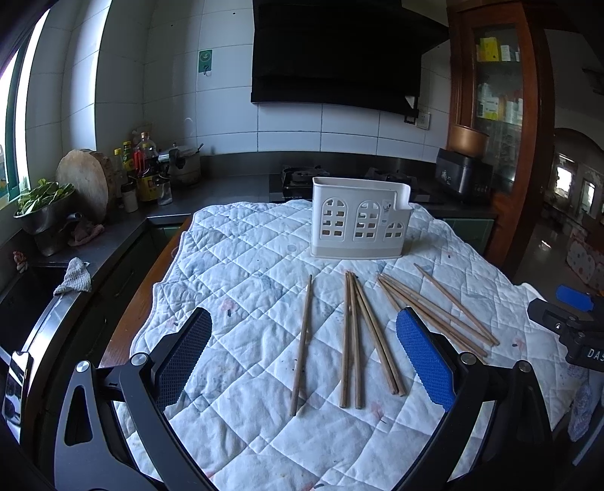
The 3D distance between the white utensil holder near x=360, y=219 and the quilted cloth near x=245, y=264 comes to twenty-two centimetres.
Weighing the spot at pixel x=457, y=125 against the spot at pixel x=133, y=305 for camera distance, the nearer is the spot at pixel x=133, y=305.
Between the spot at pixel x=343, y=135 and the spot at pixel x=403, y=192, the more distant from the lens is the spot at pixel x=343, y=135.
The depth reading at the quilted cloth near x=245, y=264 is forty-two centimetres.
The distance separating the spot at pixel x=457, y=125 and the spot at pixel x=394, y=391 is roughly one hundred seventeen centimetres.
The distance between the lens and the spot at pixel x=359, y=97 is ninety-eight centimetres.
